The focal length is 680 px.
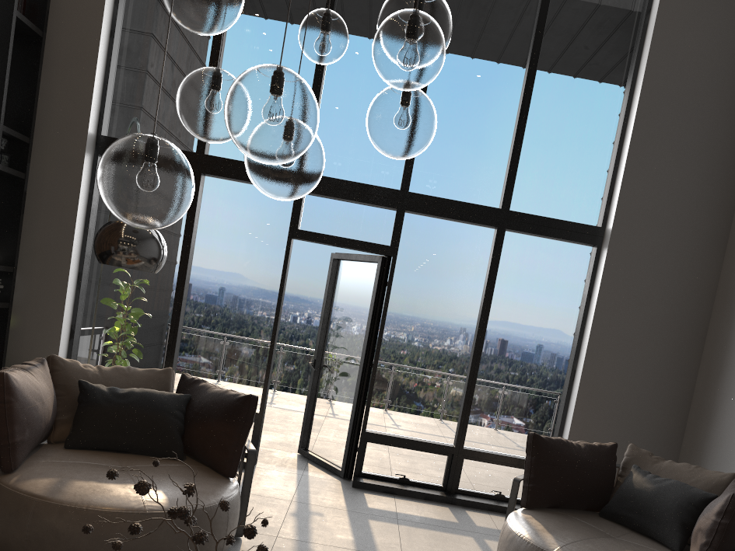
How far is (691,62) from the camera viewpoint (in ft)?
18.7

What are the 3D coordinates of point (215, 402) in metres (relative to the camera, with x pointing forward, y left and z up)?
(4.04, 0.91, -0.76)

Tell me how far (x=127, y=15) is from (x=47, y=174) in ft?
4.85

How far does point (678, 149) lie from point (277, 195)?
4604mm

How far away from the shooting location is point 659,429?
555 cm

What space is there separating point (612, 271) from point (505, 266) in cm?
87

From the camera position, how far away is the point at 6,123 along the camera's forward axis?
565 cm

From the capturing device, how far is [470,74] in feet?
19.6

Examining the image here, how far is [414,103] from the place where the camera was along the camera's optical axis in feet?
7.46

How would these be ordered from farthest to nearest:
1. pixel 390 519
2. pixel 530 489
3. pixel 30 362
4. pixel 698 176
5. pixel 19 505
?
pixel 698 176, pixel 390 519, pixel 530 489, pixel 30 362, pixel 19 505

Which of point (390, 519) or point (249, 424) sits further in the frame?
point (390, 519)

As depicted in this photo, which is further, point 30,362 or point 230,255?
point 230,255

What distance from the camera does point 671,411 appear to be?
556 cm

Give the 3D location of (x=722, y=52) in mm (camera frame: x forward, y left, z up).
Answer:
(5698, -2819, 1751)

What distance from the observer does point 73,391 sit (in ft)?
13.3

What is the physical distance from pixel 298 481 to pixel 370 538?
1260 mm

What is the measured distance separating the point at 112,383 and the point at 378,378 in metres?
2.36

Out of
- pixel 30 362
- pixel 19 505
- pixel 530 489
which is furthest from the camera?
pixel 530 489

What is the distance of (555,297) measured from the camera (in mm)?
5876

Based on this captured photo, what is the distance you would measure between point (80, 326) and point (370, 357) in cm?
250

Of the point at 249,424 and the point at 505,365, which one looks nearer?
the point at 249,424

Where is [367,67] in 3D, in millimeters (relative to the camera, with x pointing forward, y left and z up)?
(5976, -2, 1706)

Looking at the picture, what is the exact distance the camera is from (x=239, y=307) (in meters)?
5.88
